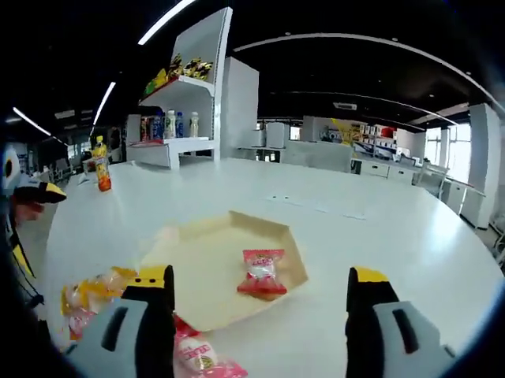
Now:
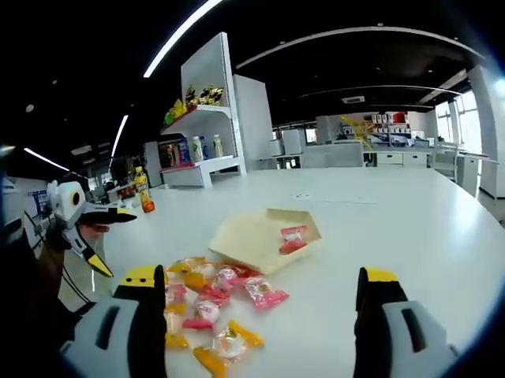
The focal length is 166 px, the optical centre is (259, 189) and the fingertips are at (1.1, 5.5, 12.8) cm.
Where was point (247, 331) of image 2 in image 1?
out of view
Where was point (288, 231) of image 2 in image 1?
[255, 257]
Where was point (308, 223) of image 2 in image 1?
[287, 245]
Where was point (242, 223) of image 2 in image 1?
[195, 228]
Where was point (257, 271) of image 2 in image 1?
[196, 328]
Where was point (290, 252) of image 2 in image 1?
[256, 296]
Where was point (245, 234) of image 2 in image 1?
[195, 246]
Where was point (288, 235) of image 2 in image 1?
[255, 267]
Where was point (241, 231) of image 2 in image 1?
[191, 240]
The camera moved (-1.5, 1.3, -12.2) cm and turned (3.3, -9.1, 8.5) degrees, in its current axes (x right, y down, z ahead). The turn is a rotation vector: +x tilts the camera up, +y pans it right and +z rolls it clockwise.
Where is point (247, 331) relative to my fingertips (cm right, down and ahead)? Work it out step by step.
Same point in image 1: out of view, so can't triangulate
Estimated depth ≈ 13.2 cm
Right of the camera ≈ -1.3 cm
Down from the camera ≈ 15.5 cm
From the fingertips = (right, down, depth) - fingertips = (-1.3, 15.5, 13.2) - (1.1, 5.5, 12.8) = (-2.4, 10.0, 0.4) cm
Is that point where the fingertips would close? no
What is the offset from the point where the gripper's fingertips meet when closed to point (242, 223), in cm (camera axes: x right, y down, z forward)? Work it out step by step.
Same point in image 1: (195, 228)
Lens distortion: too large to triangulate
Estimated depth ≈ 38.9 cm
Right of the camera = (x - centre x) · depth / focal length = (242 - 259) · 38.9 / 166 = -4.0 cm
Down from the camera = (y - centre y) · depth / focal length = (223 - 189) · 38.9 / 166 = 8.0 cm
From the fingertips = (right, down, depth) - fingertips = (-4.0, 8.0, 38.9) - (1.1, 5.5, 12.8) = (-5.1, 2.5, 26.1) cm
Is that point where the fingertips would close? no
